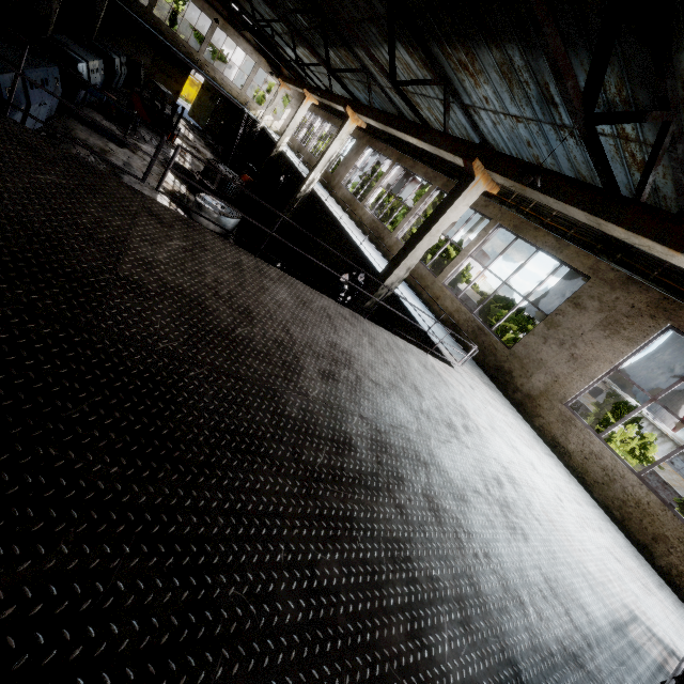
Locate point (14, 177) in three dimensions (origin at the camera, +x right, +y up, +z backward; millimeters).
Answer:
(-2396, 1200, -2502)

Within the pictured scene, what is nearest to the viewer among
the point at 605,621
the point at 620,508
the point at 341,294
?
the point at 605,621

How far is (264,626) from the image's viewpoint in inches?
56.0

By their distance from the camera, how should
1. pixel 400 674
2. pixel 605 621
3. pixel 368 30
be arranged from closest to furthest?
pixel 400 674 → pixel 605 621 → pixel 368 30

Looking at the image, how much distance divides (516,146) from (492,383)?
295 inches

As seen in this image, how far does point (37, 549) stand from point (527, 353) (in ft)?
32.7

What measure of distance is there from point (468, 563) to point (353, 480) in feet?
3.83

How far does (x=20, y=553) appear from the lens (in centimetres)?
112

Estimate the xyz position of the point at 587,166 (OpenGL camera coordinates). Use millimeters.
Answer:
(6197, 4442, -8641)

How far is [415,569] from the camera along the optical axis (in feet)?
7.35

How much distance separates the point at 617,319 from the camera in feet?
25.9

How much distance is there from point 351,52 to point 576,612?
19.4 meters

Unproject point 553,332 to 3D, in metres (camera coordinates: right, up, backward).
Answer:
(5.44, 0.23, -8.82)

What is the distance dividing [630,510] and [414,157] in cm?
1538

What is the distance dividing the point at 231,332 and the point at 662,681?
5165 mm

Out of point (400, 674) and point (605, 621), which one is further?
point (605, 621)

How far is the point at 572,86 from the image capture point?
4.63 meters

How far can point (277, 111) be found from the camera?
5159cm

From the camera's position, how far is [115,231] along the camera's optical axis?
2.86m

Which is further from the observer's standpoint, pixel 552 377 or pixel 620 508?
pixel 552 377

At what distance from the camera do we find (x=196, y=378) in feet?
7.25

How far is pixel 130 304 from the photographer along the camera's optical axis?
91.6 inches

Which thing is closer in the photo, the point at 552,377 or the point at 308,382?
the point at 308,382
